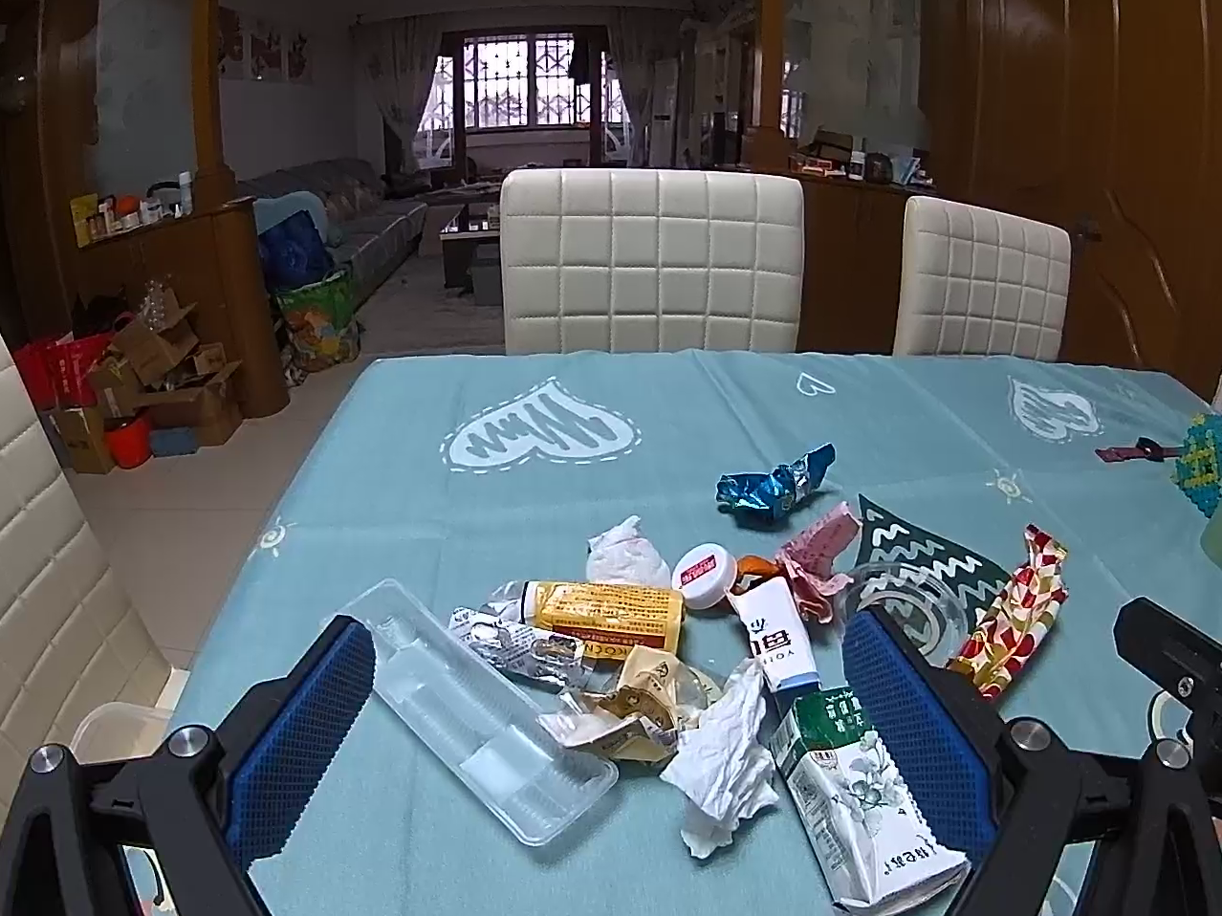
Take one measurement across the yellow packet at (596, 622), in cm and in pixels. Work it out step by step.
Physical span ≈ 8.2 cm
Edge pixels: (525, 619), (681, 626)
Apparent span = √((681 - 525)² + (626 - 619)²) = 156 px
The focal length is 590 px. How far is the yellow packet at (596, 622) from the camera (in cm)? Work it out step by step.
Distance = focal length · physical span / apparent span = 590 · 8.2 / 156 = 31.0 cm
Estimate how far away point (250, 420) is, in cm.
207.3
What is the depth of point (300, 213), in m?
2.341
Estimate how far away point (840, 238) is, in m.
1.907
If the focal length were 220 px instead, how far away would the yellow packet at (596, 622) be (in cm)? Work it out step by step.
Distance = focal length · physical span / apparent span = 220 · 8.2 / 156 = 11.6 cm
